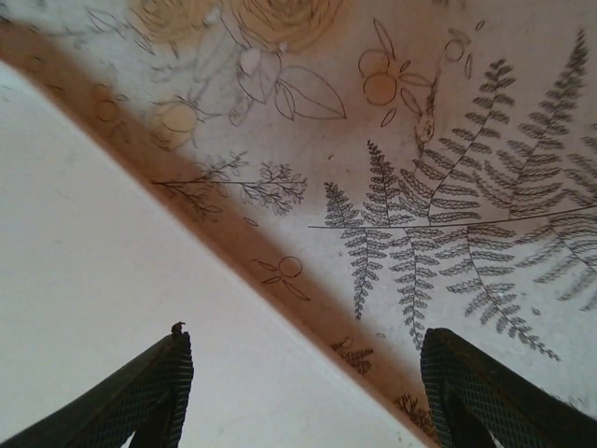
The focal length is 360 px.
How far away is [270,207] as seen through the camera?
12.8 cm

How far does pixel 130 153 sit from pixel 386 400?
13.0cm

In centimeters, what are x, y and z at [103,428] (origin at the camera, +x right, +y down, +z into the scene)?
(-3.1, 3.2, 5.7)

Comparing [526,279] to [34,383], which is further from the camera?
[34,383]

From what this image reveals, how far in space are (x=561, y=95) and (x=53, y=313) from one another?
0.648 feet

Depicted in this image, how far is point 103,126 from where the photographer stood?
13.2 centimetres

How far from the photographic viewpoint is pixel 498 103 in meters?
0.11

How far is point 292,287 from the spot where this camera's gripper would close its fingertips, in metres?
0.04

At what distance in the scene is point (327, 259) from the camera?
0.418 feet

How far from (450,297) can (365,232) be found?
37 millimetres

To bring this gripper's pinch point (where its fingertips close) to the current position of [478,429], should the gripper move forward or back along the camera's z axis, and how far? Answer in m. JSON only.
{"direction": "back", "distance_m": 0.017}

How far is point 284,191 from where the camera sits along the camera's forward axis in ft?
0.41

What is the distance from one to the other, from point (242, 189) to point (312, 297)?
0.05 metres

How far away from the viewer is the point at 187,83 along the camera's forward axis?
0.408 ft

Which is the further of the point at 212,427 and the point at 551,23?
the point at 212,427

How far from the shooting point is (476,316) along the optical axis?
124 mm

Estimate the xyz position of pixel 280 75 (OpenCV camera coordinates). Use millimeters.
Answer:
(-6, -50, 119)

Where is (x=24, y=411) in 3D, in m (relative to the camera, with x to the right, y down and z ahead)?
(-0.120, 0.080, 0.157)

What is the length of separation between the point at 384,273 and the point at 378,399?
0.05 m

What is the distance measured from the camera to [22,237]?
0.14 m

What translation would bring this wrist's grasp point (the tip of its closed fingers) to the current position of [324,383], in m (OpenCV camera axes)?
(0.007, 0.025, 0.038)

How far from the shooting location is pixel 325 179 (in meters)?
0.12

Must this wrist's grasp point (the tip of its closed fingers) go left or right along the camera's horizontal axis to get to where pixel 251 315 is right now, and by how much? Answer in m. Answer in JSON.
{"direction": "left", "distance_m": 0.020}

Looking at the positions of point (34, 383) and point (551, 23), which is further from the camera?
point (34, 383)
